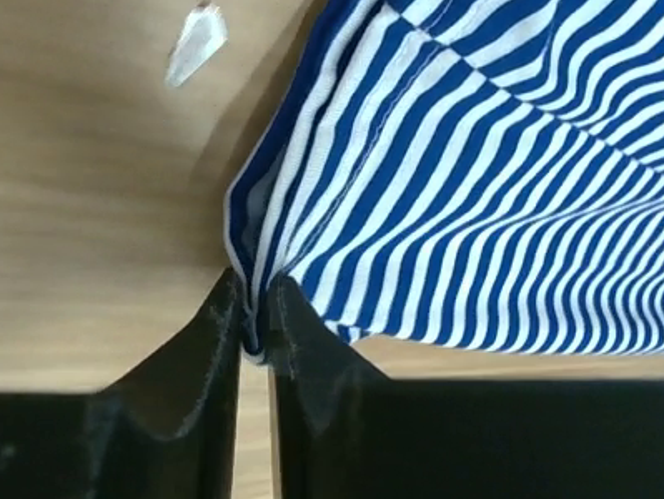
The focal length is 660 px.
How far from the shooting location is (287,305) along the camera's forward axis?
0.119 metres

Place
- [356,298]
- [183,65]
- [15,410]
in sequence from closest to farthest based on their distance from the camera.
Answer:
1. [15,410]
2. [183,65]
3. [356,298]

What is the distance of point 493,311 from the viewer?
224 millimetres

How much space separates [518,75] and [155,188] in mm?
90

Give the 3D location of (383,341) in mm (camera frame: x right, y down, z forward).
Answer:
(16, 29, 212)

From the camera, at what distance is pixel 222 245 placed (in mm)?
153

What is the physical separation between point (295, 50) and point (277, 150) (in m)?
0.022

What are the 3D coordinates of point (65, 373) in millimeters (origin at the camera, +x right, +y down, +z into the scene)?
(-63, 30, 153)

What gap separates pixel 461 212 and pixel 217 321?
97 millimetres

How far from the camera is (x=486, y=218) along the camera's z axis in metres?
0.194

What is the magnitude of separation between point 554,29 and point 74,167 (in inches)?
4.48

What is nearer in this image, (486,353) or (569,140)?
(569,140)

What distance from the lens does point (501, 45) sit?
149 millimetres

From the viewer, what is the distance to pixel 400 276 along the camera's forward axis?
0.189 meters

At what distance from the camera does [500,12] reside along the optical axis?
0.466 ft

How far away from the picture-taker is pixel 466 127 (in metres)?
0.164

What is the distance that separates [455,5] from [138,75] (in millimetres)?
68

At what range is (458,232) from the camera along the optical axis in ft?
0.627

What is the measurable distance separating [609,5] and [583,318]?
13.6 cm

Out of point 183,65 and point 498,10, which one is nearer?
point 183,65

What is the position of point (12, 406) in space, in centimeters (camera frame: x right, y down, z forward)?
(-1.7, 0.8, 3.3)

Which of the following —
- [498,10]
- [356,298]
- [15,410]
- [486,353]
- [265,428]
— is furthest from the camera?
[486,353]
